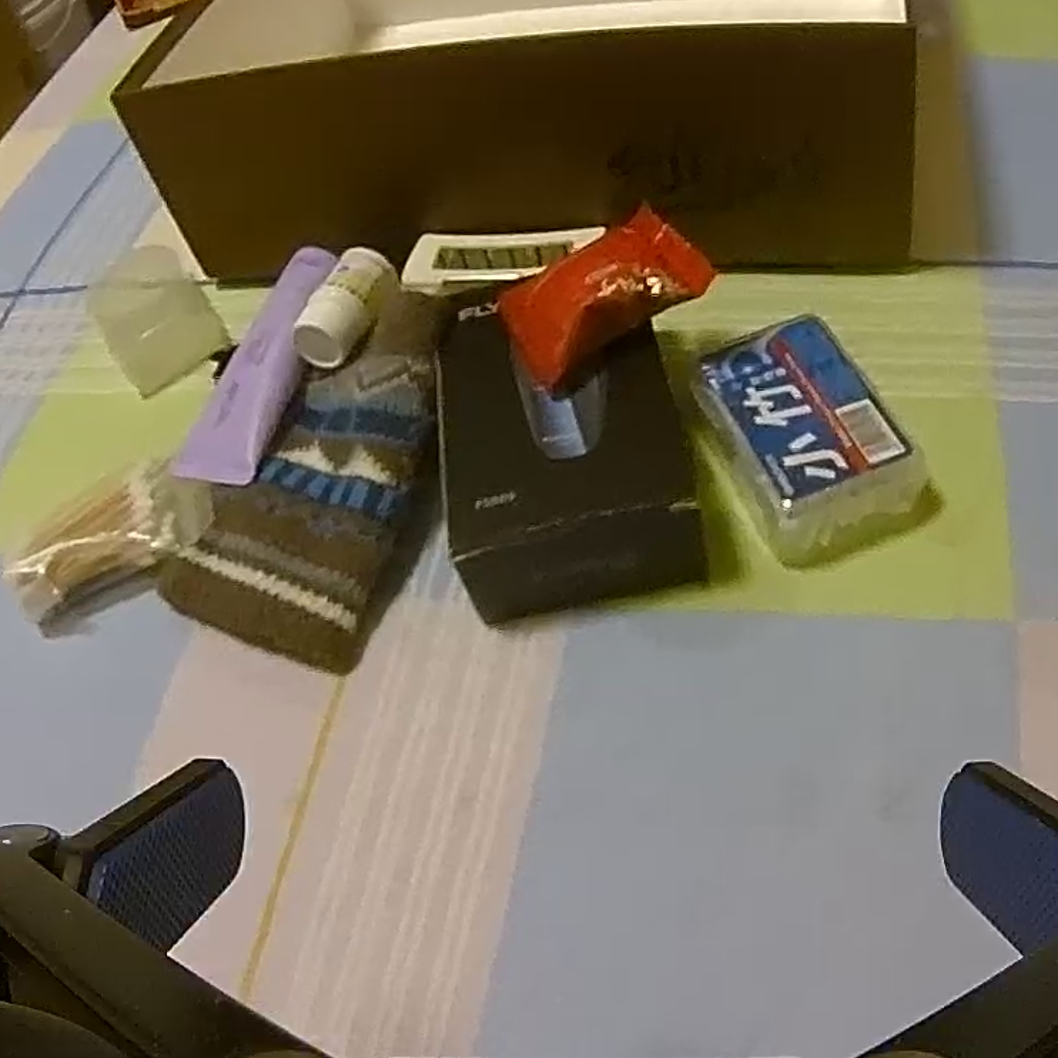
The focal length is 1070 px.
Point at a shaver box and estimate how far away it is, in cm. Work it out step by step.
Position in the image: (576, 489)
Edges: (441, 462), (688, 431)
Span in pixels = sqrt((688 - 441)^2 + (462 - 431)^2) = 249 px
Actual span: about 8.2 cm
Depth = focal length * actual span / span in pixels = 1070 * 8.2 / 249 = 35.2 cm
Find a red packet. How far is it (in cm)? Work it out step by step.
Position in the image: (623, 277)
Edges: (517, 349), (683, 238)
Span in pixels = sqrt((683 - 517)^2 + (349 - 238)^2) = 200 px
Actual span: about 7.0 cm
Depth = focal length * actual span / span in pixels = 1070 * 7.0 / 200 = 37.5 cm
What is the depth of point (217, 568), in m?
0.375
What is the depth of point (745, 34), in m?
0.351
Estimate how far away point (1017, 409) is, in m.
0.380
